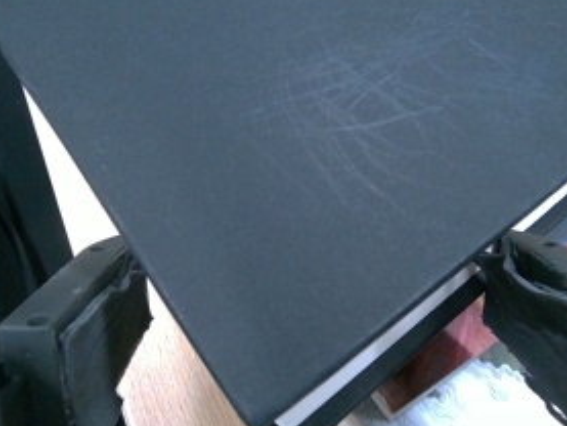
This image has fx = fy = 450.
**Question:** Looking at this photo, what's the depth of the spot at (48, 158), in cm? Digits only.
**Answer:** 19

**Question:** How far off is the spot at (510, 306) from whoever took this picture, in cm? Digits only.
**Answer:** 8

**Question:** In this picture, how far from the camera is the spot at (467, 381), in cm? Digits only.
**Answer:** 12

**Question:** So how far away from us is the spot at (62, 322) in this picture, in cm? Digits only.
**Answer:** 6

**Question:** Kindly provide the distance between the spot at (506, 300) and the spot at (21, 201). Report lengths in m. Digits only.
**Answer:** 0.26

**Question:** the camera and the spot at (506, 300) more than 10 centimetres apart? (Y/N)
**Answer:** N

